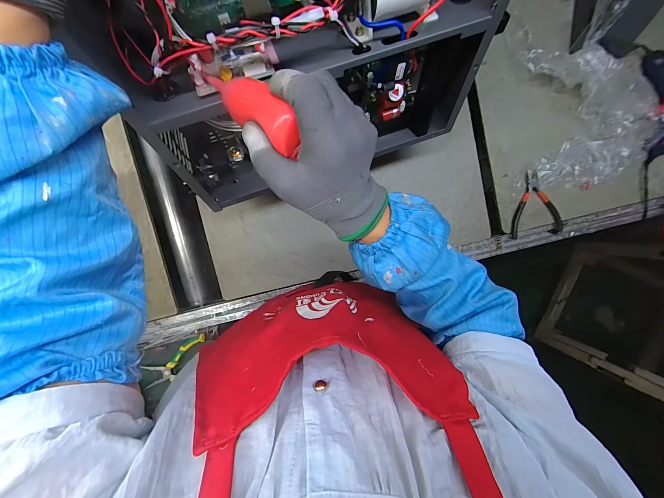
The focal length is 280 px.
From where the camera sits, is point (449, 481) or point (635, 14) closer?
point (449, 481)

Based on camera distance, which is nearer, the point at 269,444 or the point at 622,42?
the point at 269,444

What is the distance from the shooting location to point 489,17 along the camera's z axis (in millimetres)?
317

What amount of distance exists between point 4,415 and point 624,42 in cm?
109.6

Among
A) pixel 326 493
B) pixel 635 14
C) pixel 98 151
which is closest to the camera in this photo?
pixel 326 493

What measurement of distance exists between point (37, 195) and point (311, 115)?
0.177 meters

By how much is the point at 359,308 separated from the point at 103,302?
23.2 centimetres

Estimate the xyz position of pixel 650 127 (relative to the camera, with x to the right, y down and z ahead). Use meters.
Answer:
(0.706, -0.271, 0.626)

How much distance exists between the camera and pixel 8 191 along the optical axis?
0.170 m

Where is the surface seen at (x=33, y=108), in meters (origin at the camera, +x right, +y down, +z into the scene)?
(-0.167, -0.078, 0.157)

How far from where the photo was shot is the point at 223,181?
470mm

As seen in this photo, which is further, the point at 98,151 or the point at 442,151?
the point at 442,151

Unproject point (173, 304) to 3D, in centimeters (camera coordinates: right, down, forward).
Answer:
(-33.4, 11.6, 59.3)

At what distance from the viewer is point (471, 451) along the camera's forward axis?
179 mm

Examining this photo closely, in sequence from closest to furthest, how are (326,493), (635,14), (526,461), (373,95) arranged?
(326,493) < (526,461) < (373,95) < (635,14)

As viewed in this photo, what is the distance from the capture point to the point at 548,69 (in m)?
0.586

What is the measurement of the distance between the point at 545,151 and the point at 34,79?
831 mm

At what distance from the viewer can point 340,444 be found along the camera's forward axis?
6.80 inches

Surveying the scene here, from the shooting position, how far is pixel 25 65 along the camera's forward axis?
155mm

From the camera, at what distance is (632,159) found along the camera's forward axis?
0.669 m

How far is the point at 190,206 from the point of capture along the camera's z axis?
0.622 m

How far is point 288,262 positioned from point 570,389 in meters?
1.627

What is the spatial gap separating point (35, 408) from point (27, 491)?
0.041 m
